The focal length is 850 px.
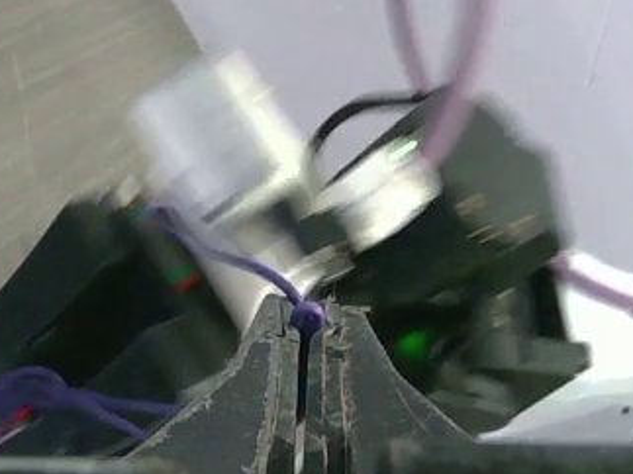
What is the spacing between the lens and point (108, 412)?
235mm

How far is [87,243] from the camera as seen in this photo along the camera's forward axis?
23.6 cm

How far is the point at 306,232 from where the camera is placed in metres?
0.208

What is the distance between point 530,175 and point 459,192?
0.133 feet

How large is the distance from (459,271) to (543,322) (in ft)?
0.326

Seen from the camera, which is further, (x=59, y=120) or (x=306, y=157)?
(x=59, y=120)

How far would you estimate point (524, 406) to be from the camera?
344mm

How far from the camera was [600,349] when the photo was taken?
1.186ft

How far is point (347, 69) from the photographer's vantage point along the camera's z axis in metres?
0.840

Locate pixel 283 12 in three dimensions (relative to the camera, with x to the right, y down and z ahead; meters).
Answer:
(-0.033, -0.224, 0.836)

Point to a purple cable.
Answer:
[230,257]

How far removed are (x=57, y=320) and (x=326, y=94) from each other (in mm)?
644

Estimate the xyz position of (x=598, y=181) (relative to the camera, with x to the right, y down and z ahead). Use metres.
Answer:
(0.270, -0.054, 0.803)

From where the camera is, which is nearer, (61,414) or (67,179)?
(61,414)

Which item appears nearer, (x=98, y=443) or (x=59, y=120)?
(x=98, y=443)

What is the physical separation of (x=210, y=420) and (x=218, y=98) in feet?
0.406

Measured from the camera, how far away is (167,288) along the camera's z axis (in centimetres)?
23.7

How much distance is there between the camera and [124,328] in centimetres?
25.1
